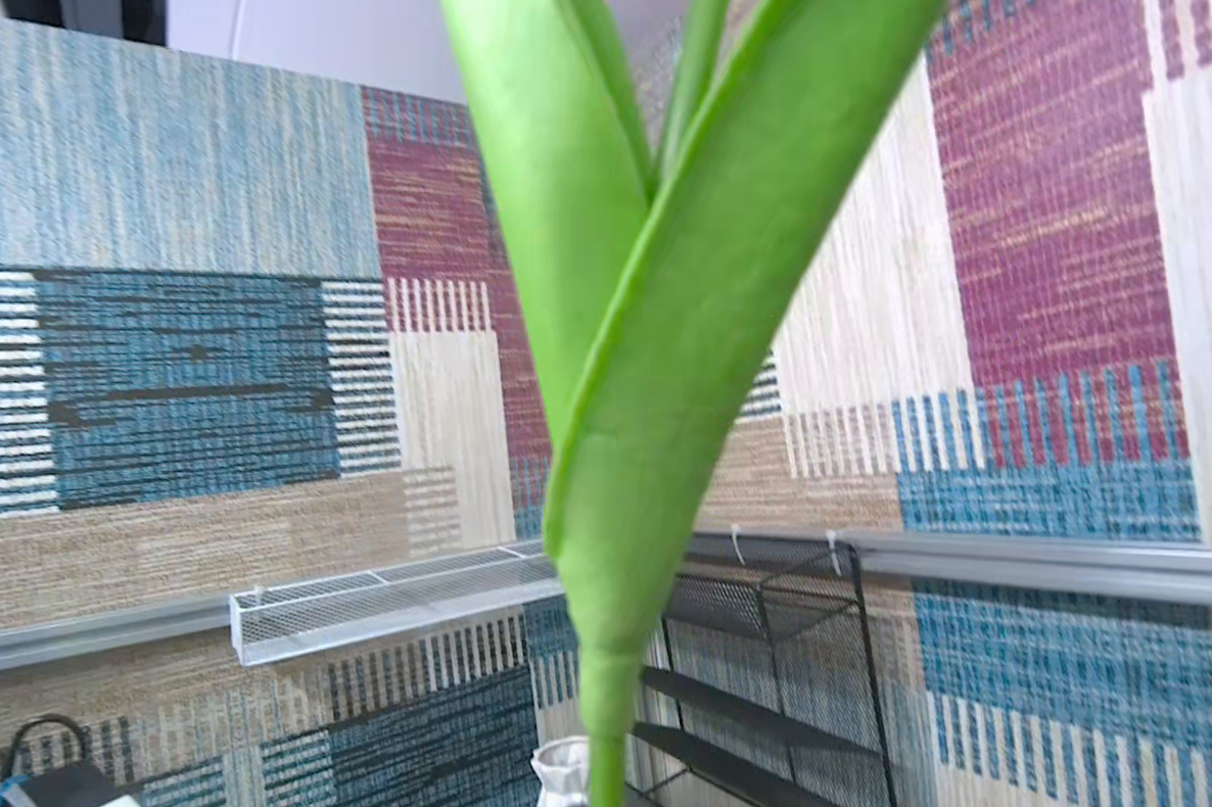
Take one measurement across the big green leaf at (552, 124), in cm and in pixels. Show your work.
Physical size: about 1.9 cm
Opposite edges: (480, 144), (635, 102)
Size in pixels = sqrt((635 - 480)^2 + (144 - 102)^2) = 161 px
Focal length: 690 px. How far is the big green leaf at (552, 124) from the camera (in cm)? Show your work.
Distance from the camera = focal length * physical size / size in pixels = 690 * 1.9 / 161 = 8.1 cm
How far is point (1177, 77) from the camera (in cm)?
42.1
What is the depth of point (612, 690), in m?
0.086
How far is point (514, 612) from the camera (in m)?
0.897
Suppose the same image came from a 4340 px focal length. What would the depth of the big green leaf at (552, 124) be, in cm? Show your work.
Distance from the camera = focal length * physical size / size in pixels = 4340 * 1.9 / 161 = 51.2 cm
